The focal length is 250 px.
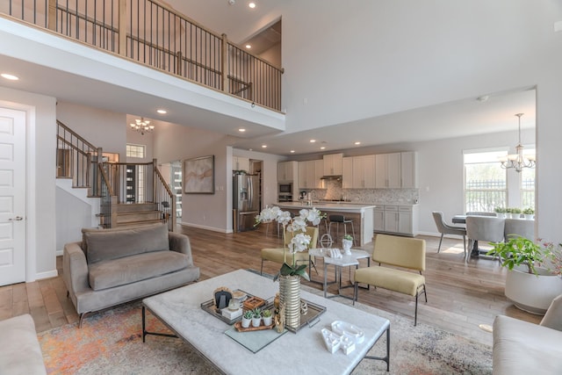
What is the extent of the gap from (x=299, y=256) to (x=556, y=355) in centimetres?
234

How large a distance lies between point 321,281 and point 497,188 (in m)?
5.38

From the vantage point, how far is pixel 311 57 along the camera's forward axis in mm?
5219

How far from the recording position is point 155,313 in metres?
1.85

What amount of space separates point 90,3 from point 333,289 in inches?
321

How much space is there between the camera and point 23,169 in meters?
3.48

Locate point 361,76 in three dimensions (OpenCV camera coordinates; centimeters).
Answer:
(144, -198, 444)

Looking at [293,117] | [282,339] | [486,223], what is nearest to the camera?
[282,339]

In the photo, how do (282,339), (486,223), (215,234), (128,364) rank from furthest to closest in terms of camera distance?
(215,234), (486,223), (128,364), (282,339)

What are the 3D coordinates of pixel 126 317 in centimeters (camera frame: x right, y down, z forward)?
(-159, 134, 256)

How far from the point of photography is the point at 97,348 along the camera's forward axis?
2.06 m

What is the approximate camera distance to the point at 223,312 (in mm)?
1757

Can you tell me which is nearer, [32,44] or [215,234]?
[32,44]

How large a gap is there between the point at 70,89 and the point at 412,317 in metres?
4.95

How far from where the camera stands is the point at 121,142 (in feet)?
24.8

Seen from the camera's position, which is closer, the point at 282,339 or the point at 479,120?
the point at 282,339

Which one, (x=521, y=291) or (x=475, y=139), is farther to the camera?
(x=475, y=139)

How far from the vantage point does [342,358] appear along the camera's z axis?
133cm

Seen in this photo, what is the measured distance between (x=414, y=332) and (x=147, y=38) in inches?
364

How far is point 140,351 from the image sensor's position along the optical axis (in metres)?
2.01

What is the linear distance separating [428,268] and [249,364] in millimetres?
3863

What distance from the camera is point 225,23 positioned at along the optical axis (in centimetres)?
656

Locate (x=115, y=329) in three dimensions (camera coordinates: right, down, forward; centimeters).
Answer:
(-156, 134, 234)
